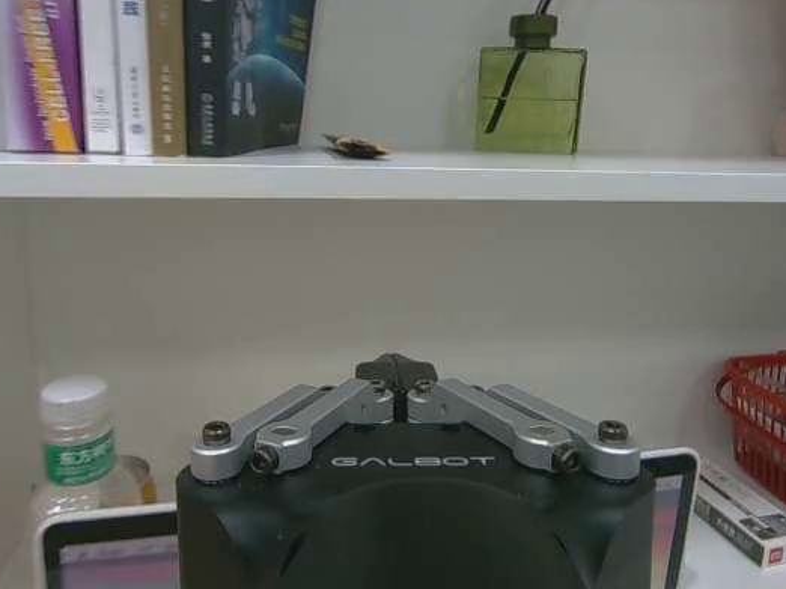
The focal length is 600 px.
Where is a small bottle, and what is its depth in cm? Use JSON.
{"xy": [530, 80], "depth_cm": 51.9}
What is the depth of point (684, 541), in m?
0.304
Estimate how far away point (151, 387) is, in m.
0.578
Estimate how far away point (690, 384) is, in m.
0.684
